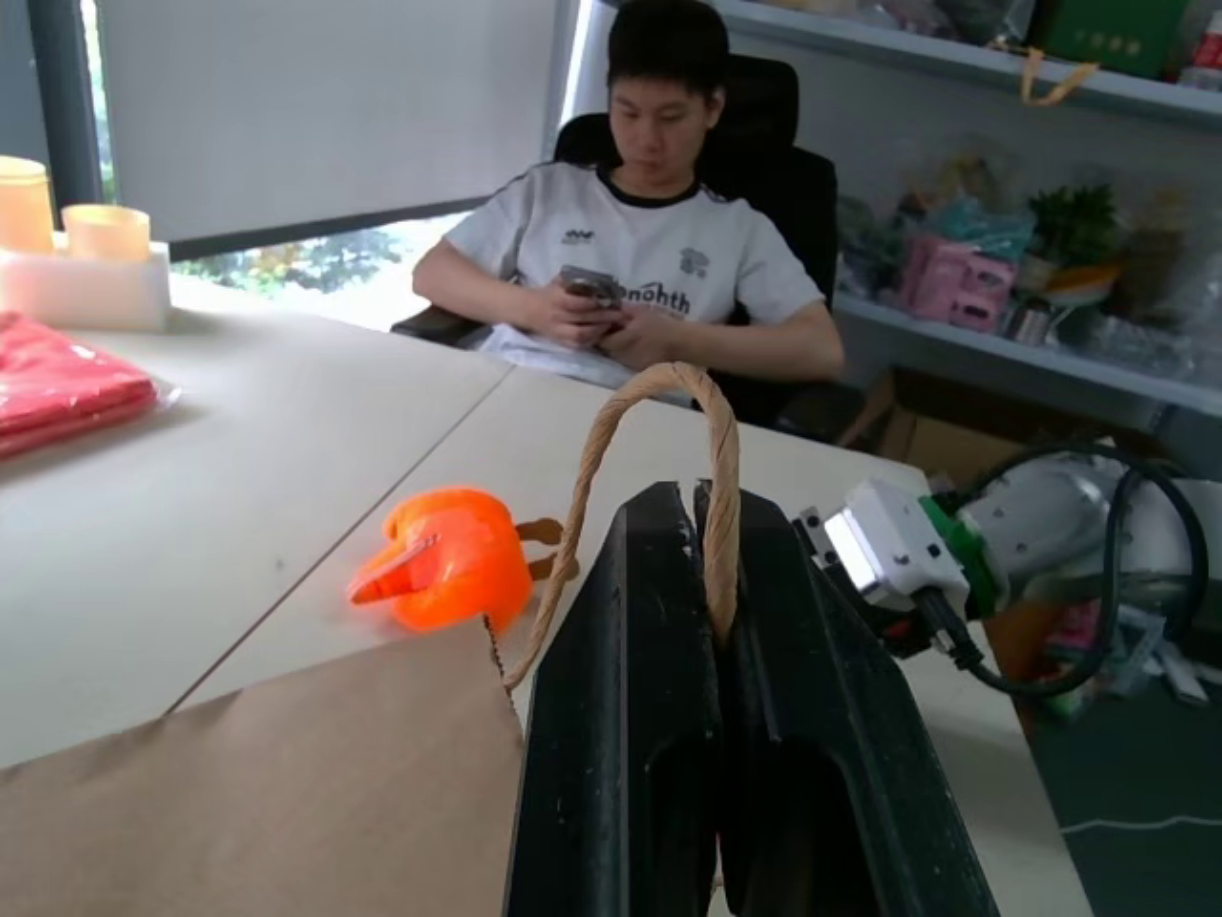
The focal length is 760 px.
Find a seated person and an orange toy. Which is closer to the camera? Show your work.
Seated person: pixel (648, 228), depth ~ 110.4 cm
Orange toy: pixel (449, 556), depth ~ 38.0 cm
Comparison: 38.0 < 110.4
Closer: orange toy
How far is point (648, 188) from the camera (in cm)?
110.0
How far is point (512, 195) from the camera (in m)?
1.141
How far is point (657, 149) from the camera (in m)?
1.041
